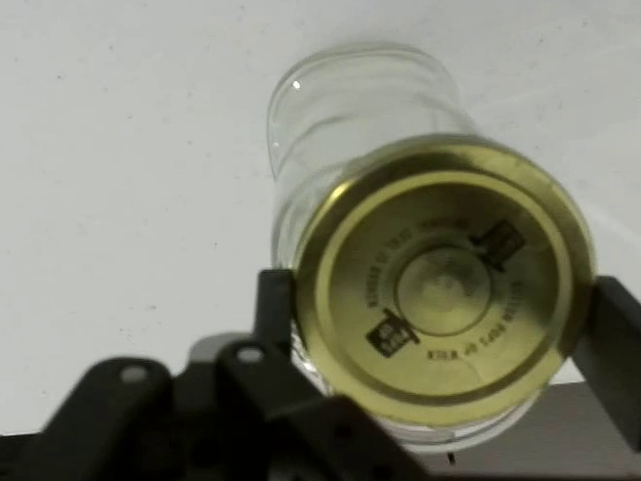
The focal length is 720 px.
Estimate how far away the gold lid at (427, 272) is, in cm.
15.4
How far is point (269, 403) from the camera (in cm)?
10.4
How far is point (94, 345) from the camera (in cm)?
38.6
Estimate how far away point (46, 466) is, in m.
0.092
